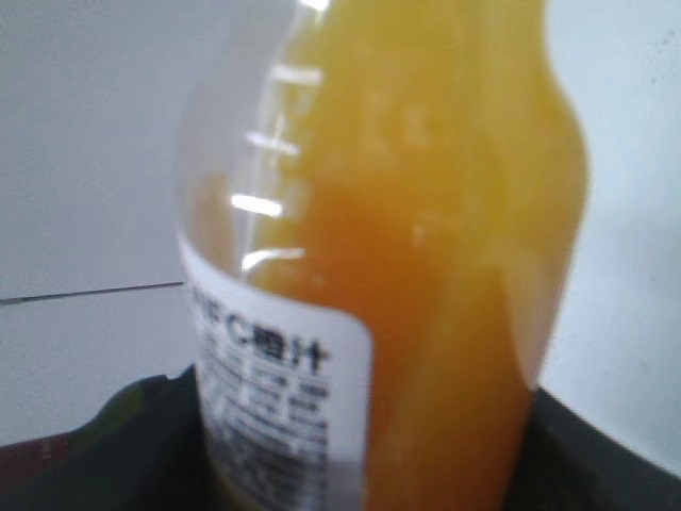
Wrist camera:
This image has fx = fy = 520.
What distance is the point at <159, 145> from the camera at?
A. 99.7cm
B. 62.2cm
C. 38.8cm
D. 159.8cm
C

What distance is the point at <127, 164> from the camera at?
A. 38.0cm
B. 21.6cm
A

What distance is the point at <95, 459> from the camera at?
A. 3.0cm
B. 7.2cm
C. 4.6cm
B

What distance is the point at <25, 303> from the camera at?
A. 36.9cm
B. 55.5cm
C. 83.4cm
A

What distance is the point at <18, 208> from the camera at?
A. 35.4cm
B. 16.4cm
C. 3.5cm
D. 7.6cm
A

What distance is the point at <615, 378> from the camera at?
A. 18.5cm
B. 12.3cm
A

